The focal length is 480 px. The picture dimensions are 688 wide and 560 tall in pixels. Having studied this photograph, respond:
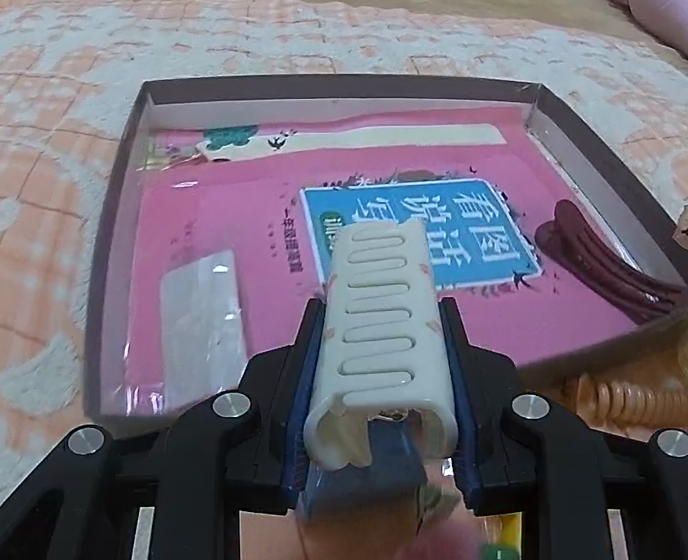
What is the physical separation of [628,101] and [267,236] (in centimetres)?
41.0

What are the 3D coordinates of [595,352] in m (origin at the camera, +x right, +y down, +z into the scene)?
(0.104, 0.034, 0.182)

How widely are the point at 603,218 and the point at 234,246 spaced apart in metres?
0.24

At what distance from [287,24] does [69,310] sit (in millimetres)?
371

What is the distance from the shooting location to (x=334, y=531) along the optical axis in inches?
6.18

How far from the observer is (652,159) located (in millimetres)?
351

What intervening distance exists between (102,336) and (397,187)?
0.624ft

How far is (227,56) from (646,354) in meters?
0.39

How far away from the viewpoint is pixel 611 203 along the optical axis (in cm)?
28.7

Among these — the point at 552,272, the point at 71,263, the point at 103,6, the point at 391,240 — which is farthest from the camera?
the point at 103,6

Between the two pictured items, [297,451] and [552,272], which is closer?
[297,451]

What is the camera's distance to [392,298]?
0.355 ft

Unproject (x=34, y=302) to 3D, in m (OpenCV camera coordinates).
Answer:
(-0.152, 0.017, 0.203)

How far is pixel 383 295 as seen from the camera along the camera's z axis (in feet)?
0.36

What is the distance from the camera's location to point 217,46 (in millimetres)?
399

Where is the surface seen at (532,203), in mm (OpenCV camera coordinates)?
(122, -47, 294)

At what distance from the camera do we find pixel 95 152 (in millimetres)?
281

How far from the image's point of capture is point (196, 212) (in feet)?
0.84

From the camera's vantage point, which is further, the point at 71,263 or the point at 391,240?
the point at 71,263

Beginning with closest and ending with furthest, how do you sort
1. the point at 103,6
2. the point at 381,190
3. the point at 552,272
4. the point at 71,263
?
the point at 71,263 < the point at 552,272 < the point at 381,190 < the point at 103,6

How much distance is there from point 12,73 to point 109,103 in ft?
0.46

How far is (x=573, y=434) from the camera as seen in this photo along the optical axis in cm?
6.8

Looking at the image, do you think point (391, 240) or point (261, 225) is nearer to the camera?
point (391, 240)
